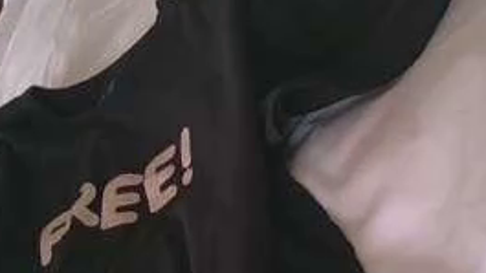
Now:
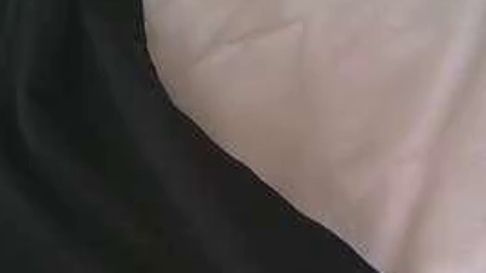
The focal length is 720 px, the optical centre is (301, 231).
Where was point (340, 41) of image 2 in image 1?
out of view
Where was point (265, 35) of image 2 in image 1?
out of view
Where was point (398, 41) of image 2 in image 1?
out of view
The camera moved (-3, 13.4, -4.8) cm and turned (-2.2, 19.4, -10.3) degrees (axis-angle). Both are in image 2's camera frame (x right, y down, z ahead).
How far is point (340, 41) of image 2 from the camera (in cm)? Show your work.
Match in image 1: out of view, so can't triangulate
Depth ≈ 33.6 cm
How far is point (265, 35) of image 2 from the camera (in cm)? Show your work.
Match in image 1: out of view, so can't triangulate
Depth ≈ 35.4 cm
